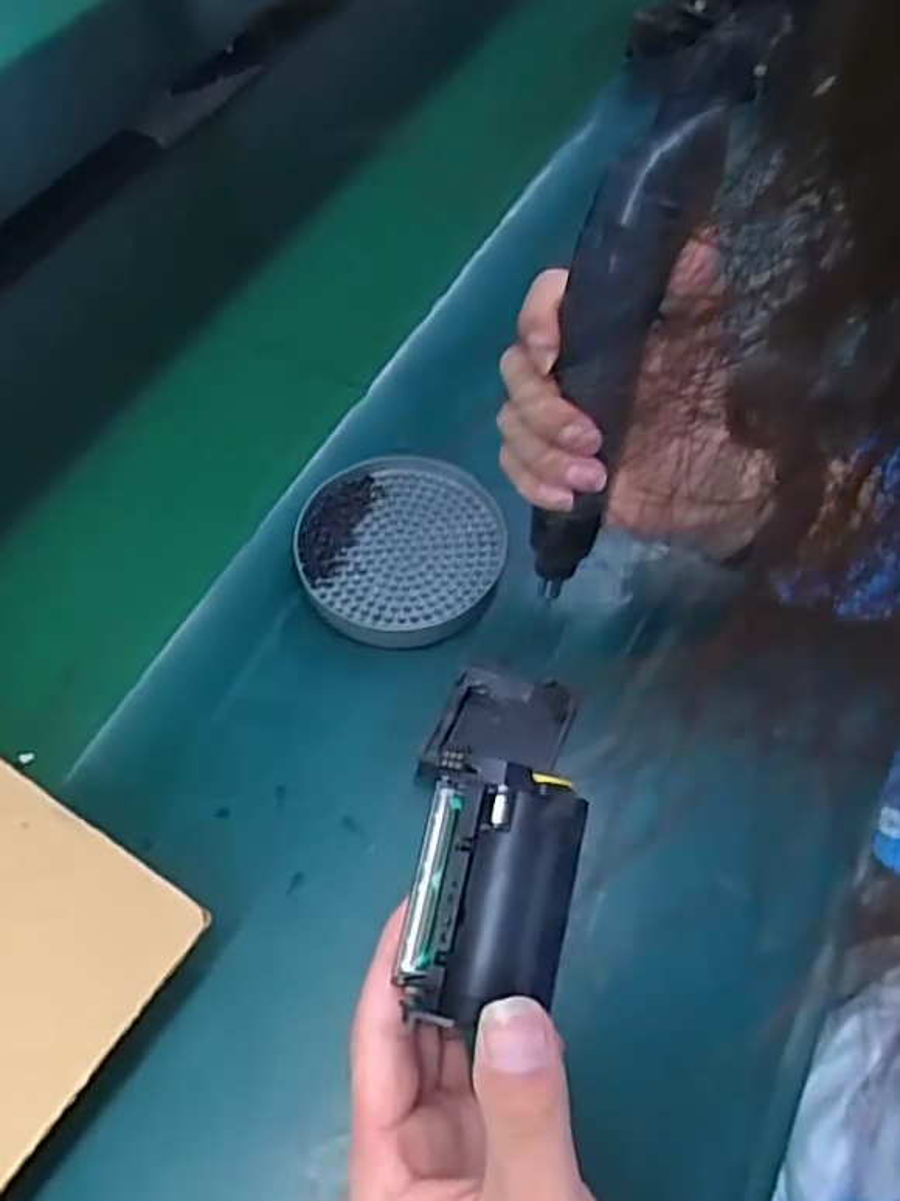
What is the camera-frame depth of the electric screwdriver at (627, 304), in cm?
36.3
